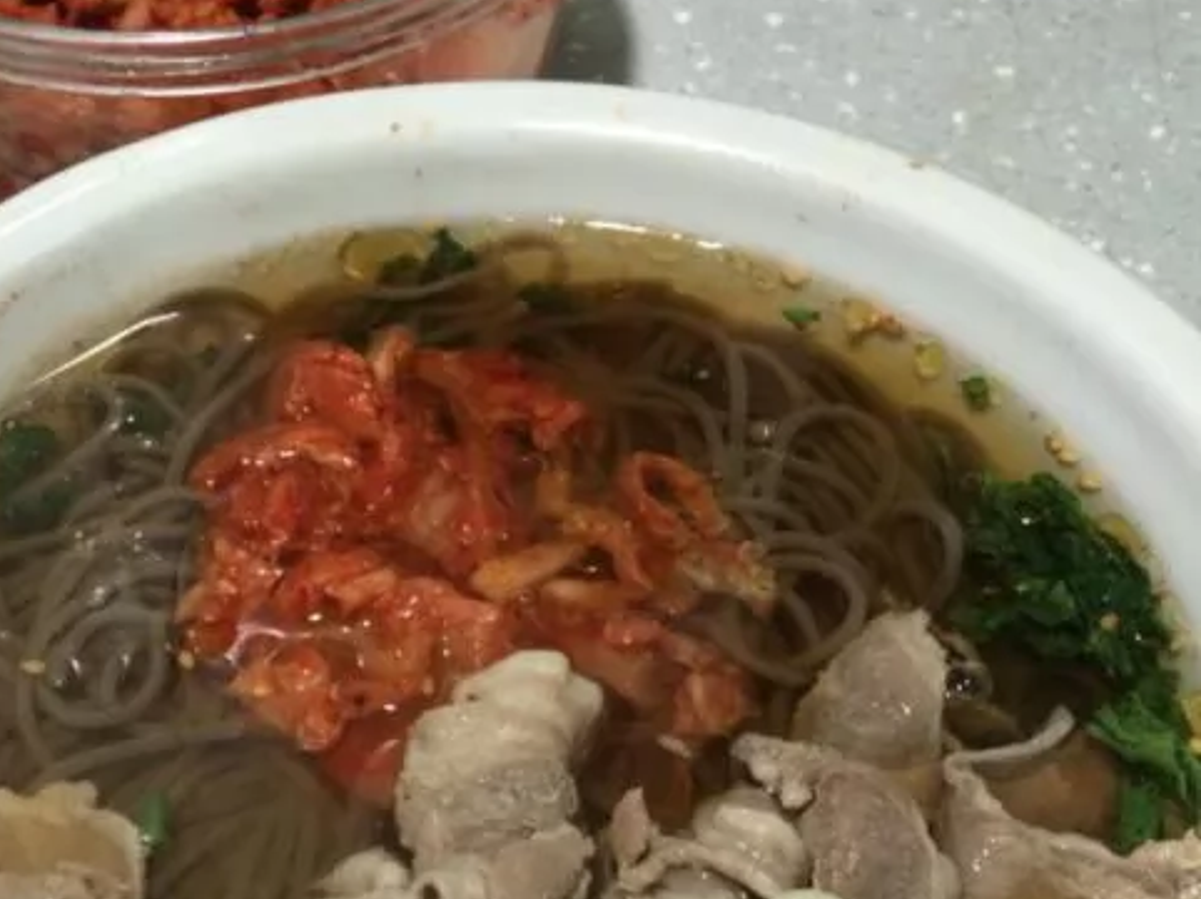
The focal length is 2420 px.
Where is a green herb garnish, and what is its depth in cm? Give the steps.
Location: (1057, 583)
Opposite edges: (968, 504), (1172, 686)
Apparent span = sqrt((1172 - 968)^2 + (686 - 504)^2) = 273 px
Actual span ≈ 4.0 cm
Depth = focal length * actual span / apparent span = 2420 * 4.0 / 273 = 35.5 cm
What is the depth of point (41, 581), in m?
0.367
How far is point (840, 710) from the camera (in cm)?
34.6
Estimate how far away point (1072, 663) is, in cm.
35.2
